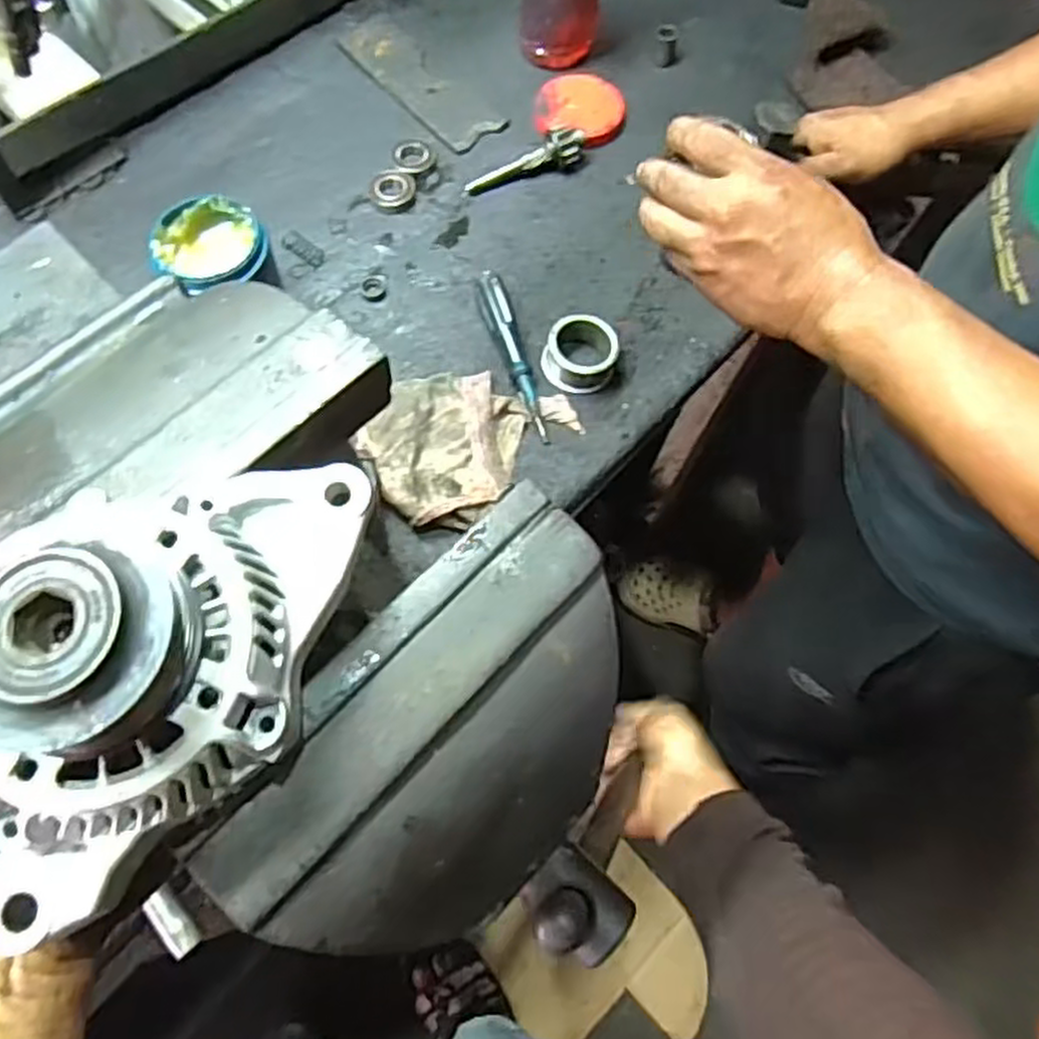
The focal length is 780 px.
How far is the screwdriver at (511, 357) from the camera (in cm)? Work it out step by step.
Edge pixels: (487, 271), (545, 445)
True size across the line of sight ~ 15.9 cm
Size in pixels = sqrt((545 - 487)**2 + (445 - 271)**2) = 183 px
Distance = focal length * true size / size in pixels = 780 * 15.9 / 183 = 67.8 cm
